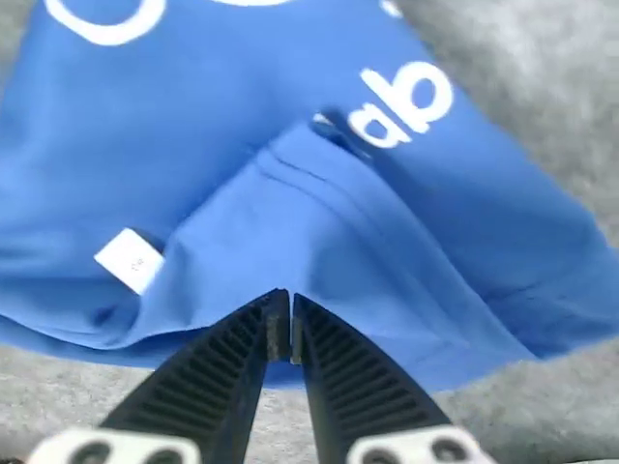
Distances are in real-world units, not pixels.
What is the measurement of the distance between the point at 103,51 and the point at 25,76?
0.070ft

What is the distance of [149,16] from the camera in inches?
4.11

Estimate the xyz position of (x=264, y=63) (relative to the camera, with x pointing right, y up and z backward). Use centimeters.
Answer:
(-1.4, 4.3, -11.1)

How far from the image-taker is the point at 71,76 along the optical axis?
10.8cm

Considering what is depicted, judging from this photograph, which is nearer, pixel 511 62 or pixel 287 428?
pixel 511 62

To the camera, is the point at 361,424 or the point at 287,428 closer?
the point at 361,424

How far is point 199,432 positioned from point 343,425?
27mm

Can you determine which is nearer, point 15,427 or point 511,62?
point 511,62

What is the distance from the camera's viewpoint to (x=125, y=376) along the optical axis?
203 mm

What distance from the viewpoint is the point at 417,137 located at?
112 mm

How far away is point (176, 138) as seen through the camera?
4.57 inches

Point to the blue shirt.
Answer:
[290,203]

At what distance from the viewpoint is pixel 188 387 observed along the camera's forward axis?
0.296 feet

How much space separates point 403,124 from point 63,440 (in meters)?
0.098

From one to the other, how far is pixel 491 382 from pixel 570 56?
0.432ft

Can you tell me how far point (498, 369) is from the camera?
0.184 meters

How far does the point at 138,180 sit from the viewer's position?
0.121 m

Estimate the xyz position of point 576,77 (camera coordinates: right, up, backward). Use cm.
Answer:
(7.1, 4.3, -12.1)
